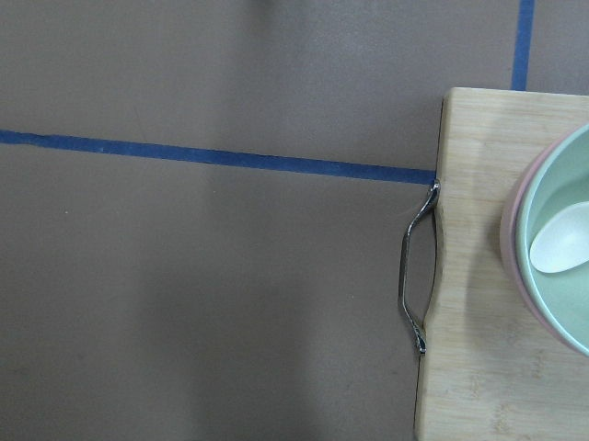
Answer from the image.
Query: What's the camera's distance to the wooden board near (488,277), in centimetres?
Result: The camera is 28.0 cm from the wooden board near (488,277).
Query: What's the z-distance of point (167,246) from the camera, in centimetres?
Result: About 30.7 cm from the camera.
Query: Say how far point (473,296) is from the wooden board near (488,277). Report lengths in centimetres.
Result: roughly 1.6 cm
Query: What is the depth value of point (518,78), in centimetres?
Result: The depth is 29.4 cm.
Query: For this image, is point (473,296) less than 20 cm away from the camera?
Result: Nope.
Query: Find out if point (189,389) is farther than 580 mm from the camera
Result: Nope.
